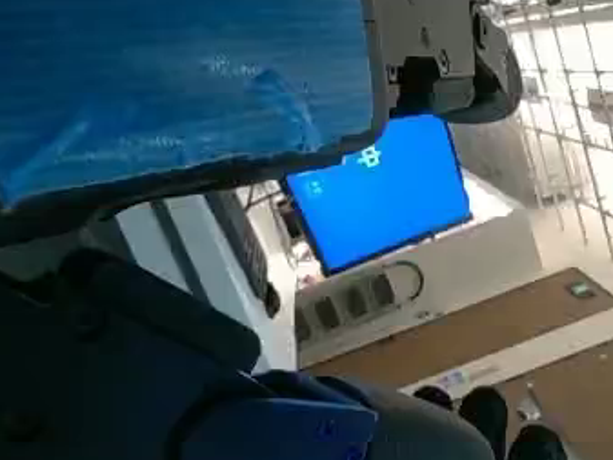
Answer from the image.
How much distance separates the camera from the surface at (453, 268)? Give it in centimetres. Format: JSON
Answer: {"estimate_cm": 437.4}
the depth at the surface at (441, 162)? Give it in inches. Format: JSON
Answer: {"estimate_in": 53.0}
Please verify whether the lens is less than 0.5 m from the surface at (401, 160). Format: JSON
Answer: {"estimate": false}
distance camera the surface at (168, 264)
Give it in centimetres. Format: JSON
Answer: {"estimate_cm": 112.3}
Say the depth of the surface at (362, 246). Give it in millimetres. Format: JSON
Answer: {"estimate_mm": 1387}
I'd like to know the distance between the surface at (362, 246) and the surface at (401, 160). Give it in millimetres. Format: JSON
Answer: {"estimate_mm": 182}
